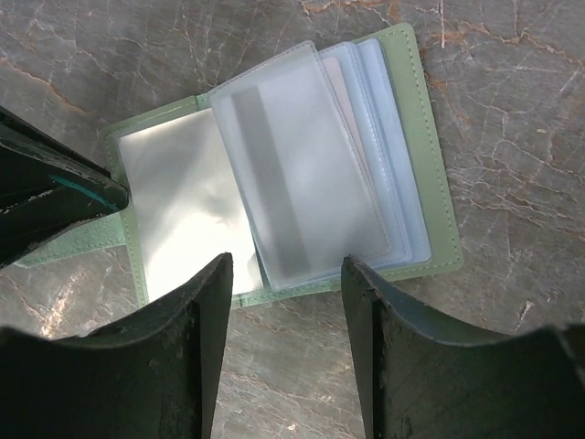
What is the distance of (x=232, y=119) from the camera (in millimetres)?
162

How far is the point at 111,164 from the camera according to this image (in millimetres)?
192

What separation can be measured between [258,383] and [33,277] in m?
0.149

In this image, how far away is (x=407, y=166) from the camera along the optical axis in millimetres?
151

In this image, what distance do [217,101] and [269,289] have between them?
0.090 metres

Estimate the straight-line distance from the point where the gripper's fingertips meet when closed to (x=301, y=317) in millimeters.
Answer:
37

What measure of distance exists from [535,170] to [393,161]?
0.183 ft

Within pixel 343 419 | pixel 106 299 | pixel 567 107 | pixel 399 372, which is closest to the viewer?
pixel 399 372

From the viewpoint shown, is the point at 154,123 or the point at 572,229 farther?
the point at 154,123

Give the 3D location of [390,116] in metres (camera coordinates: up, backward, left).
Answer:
(0.044, -0.151, -0.042)

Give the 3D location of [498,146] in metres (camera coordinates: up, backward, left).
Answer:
(0.030, -0.145, -0.085)

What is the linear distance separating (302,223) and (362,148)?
0.041m

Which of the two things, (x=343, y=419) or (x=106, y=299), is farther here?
(x=106, y=299)

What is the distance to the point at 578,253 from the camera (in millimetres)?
141

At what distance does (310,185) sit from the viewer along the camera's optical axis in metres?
0.154

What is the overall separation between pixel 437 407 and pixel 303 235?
10.2 centimetres

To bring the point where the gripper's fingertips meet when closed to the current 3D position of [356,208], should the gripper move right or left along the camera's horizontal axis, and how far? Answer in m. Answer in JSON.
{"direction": "right", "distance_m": 0.030}

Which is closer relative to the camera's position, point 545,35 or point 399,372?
point 399,372

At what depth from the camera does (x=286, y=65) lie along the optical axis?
15.6cm

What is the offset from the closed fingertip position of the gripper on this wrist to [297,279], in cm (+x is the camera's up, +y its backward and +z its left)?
(-0.9, -1.1, -0.5)

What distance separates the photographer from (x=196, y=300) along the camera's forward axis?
0.096 meters

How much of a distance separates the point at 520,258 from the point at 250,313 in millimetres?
123

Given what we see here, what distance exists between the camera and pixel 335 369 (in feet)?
0.555

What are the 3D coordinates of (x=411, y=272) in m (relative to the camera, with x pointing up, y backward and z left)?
(-0.022, -0.157, -0.053)

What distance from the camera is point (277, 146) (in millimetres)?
156

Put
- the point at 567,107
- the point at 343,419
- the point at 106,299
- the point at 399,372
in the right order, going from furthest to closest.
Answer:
1. the point at 106,299
2. the point at 343,419
3. the point at 567,107
4. the point at 399,372

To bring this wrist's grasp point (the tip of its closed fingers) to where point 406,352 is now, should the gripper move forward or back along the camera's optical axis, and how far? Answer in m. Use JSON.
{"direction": "back", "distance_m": 0.079}
